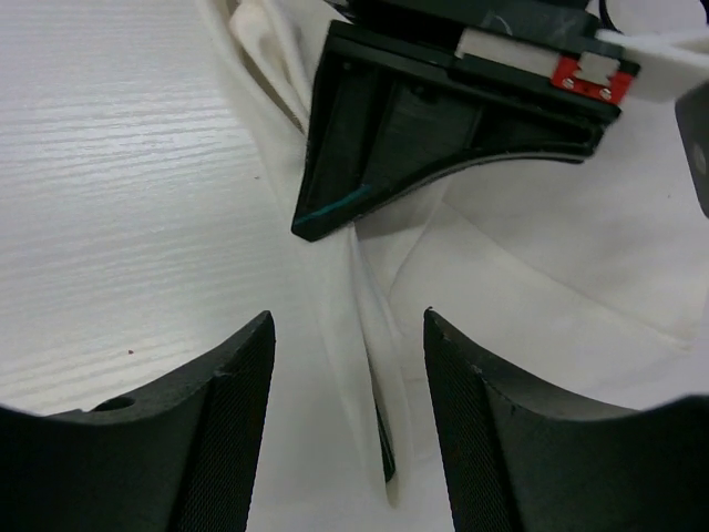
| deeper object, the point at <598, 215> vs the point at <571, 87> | The point at <598, 215>. |
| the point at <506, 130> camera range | 14.1 centimeters. |
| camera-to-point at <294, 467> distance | 20.6 centimeters. |
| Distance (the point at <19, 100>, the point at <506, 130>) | 19.6 centimeters. |
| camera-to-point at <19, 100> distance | 18.0 centimeters. |
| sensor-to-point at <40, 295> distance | 18.2 centimeters. |
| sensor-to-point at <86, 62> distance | 18.6 centimeters. |
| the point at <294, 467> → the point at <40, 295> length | 13.6 centimeters. |
